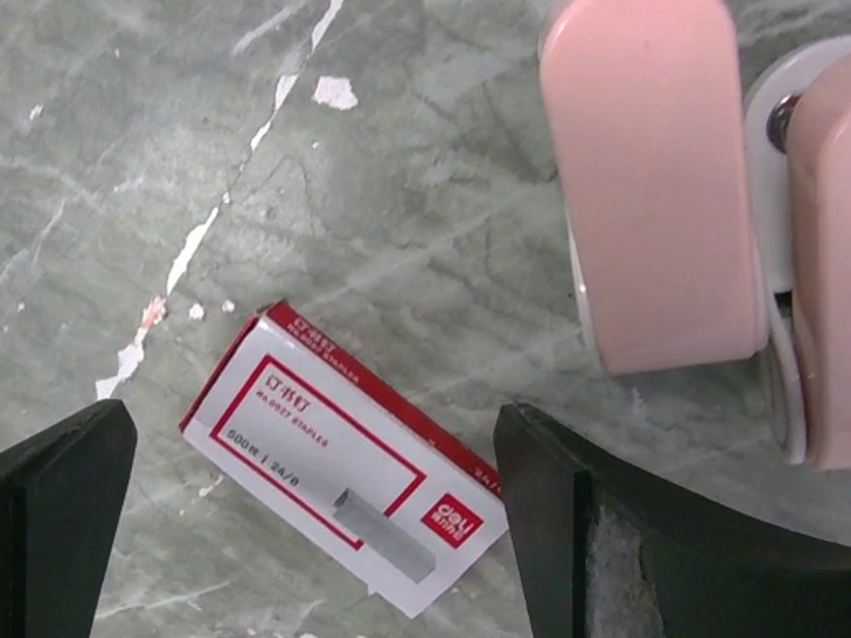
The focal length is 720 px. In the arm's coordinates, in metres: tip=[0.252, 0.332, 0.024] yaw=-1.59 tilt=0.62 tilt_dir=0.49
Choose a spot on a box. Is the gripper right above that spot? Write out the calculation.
Box: at (299, 422)
Where the gripper would land: (319, 409)
Offset right in the picture ≈ -0.005 m
Offset up in the picture ≈ -0.003 m
Picture right, in the arm's axes = (cos(yaw), sin(yaw)) = (cos(-1.59), sin(-1.59)) = (-0.019, -1.000)
Picture up, in the arm's axes = (-sin(yaw), cos(yaw)) = (1.000, -0.019)
Move = offset right × picture right + offset up × picture up = -0.005 × (-0.019, -1.000) + (-0.003) × (1.000, -0.019) = (-0.003, 0.005) m
New position = tip + move = (0.252, 0.332) + (-0.003, 0.005) = (0.249, 0.337) m
Length of the move = √((-0.003)² + 0.005²) = 0.006 m
Lined up (within 0.02 m)? 0.006 < 0.02, so yes
